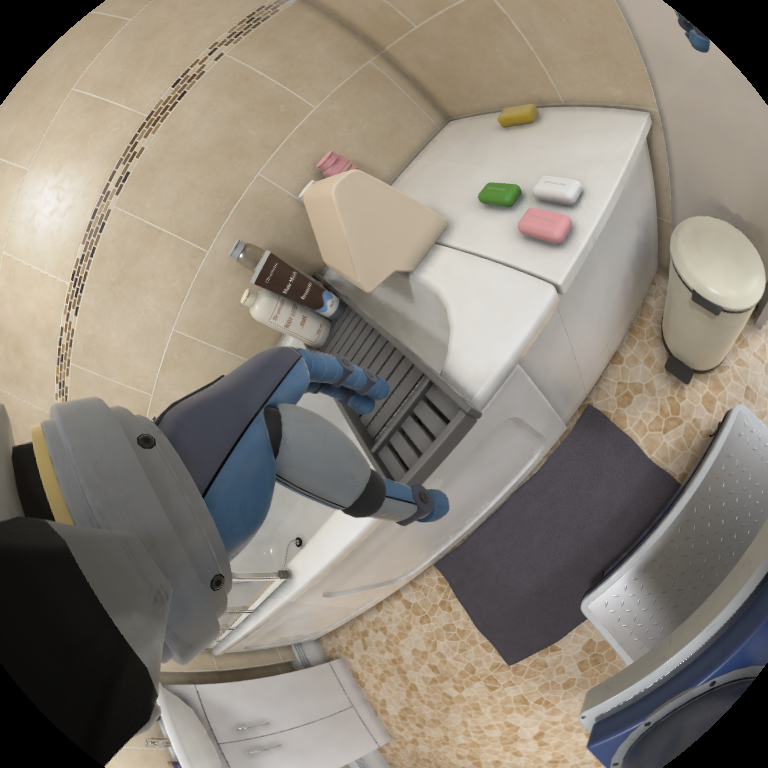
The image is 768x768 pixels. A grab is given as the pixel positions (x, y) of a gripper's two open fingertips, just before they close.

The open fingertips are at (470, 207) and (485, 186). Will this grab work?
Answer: No

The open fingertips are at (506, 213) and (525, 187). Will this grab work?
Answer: Yes

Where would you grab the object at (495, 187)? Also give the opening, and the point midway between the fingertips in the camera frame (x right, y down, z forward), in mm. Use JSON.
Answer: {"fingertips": [[504, 213], [522, 186]], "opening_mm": 78, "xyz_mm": [228, -325, 395]}

